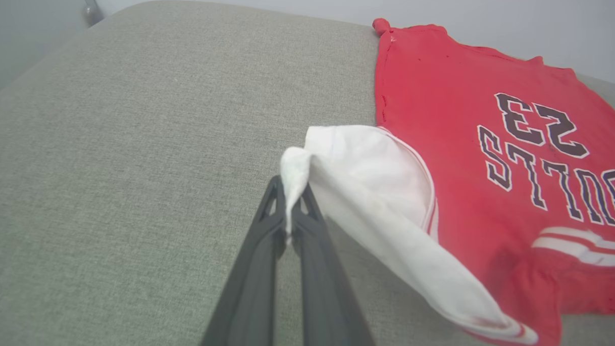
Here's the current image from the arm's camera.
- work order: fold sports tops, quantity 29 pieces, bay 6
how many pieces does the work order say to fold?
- the work order says to fold 29 pieces.
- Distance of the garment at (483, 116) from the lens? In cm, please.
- About 26.4cm
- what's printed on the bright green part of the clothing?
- that part is red, not green
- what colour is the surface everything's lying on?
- grey
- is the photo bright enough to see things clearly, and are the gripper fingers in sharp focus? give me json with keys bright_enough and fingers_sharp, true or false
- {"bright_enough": true, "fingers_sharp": false}
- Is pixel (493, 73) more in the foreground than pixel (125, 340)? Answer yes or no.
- No
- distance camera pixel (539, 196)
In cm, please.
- About 21.2cm
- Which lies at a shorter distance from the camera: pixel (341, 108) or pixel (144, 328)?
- Pixel (144, 328)
